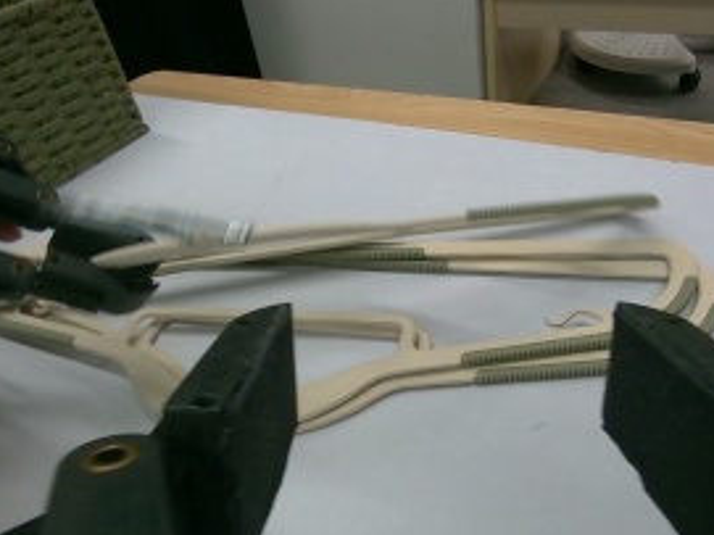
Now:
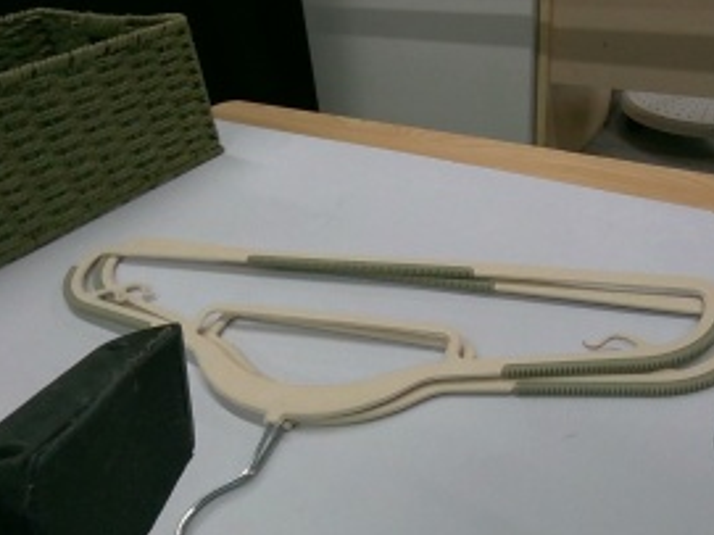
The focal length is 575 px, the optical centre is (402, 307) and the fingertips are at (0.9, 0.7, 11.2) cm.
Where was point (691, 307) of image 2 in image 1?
[657, 271]
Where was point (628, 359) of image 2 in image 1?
[593, 335]
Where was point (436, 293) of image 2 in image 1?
[387, 277]
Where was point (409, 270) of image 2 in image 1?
[356, 255]
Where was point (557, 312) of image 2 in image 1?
[517, 288]
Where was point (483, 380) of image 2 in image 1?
[442, 372]
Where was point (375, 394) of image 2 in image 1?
[328, 397]
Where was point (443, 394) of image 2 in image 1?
[400, 390]
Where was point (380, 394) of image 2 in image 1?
[334, 396]
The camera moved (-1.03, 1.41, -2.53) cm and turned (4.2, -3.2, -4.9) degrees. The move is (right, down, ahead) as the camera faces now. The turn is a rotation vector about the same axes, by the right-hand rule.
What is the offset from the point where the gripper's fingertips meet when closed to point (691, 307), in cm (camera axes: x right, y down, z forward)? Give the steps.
In image 1: (657, 271)
Lens distortion: small
Corrected for the turn = (657, 271) rotated by (-4.2, 3.2, 4.9) degrees = (697, 337)
Parallax in y = 337 - 307 = 30 px
Pixels from centre = 337 - 307 = 30 px
Depth = (focal length * move down - pixels from centre * move ahead) / parallax = (575 * 1.41 - 30 * (-2.53)) / 30 = (810.75 - (-75.9)) / 30 = 886.65 / 30 = 29.6 cm
Right of the camera = (x - centre x) * depth / focal length = (691 - 402) * 29.6 / 575 = 14.9 cm
Down from the camera = (y - centre y) * depth / focal length = (307 - 307) * 29.6 / 575 = 0.0 cm
From the fingertips = (right, down, depth) - fingertips = (14.9, 0.0, 29.6) - (0.9, 0.7, 11.2) = (14.0, -0.7, 18.4) cm
Is that point where the fingertips would close? no
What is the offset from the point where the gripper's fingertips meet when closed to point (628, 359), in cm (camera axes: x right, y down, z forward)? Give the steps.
In image 1: (593, 335)
Lens distortion: small
Corrected for the turn = (593, 335) rotated by (-4.2, 3.2, 4.9) degrees = (626, 397)
Parallax in y = 397 - 359 = 38 px
Pixels from centre = 397 - 307 = 90 px
Depth = (focal length * move down - pixels from centre * move ahead) / parallax = (575 * 1.41 - 90 * (-2.53)) / 38 = (810.75 - (-227.7)) / 38 = 1038.45 / 38 = 27.3 cm
Right of the camera = (x - centre x) * depth / focal length = (628 - 402) * 27.3 / 575 = 10.7 cm
Down from the camera = (y - centre y) * depth / focal length = (359 - 307) * 27.3 / 575 = 2.5 cm
From the fingertips = (right, down, depth) - fingertips = (10.7, 2.5, 27.3) - (0.9, 0.7, 11.2) = (9.8, 1.8, 16.1) cm
Is that point where the fingertips would close? no
